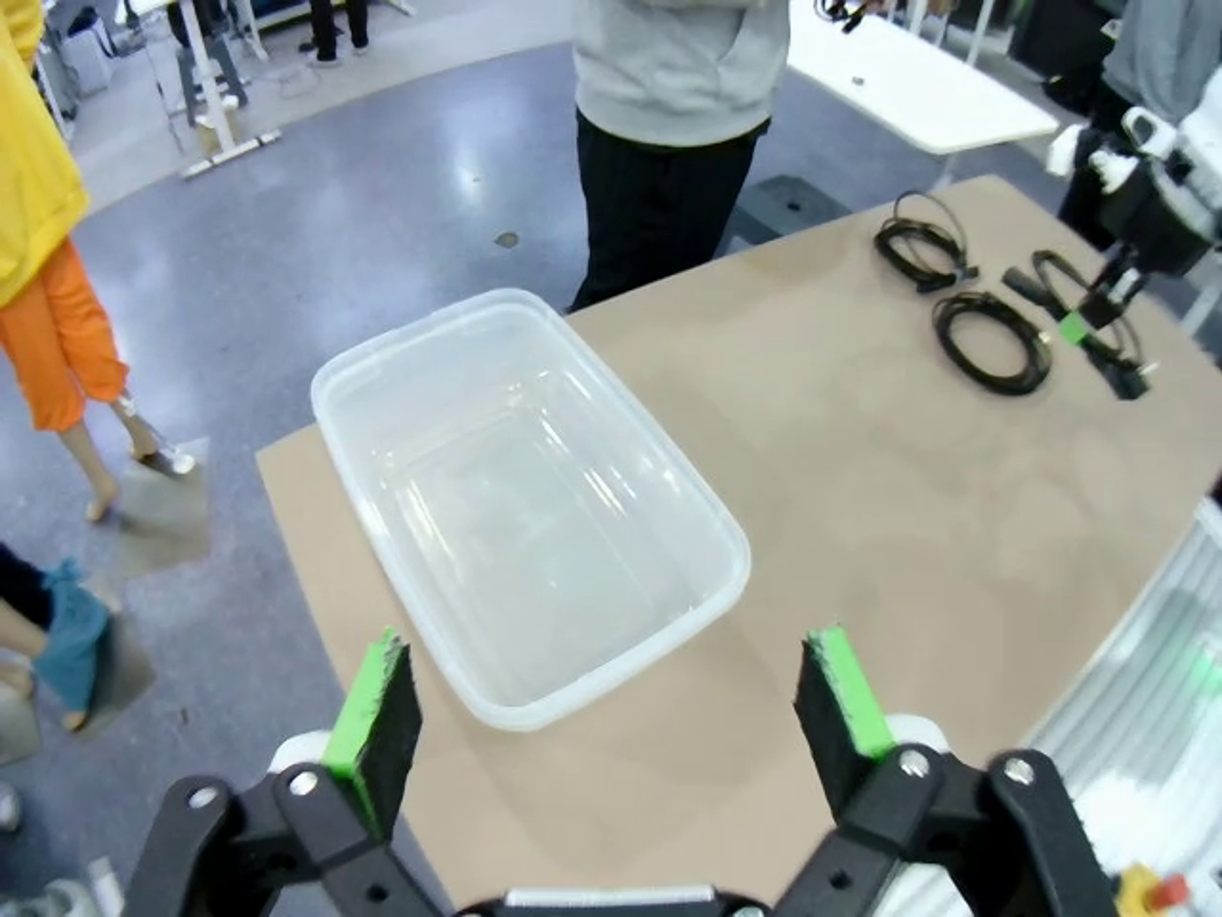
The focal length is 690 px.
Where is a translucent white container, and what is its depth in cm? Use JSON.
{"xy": [554, 545], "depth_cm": 56.5}
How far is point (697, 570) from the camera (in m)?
0.498
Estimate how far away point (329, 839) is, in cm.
8.0
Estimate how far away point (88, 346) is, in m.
1.238
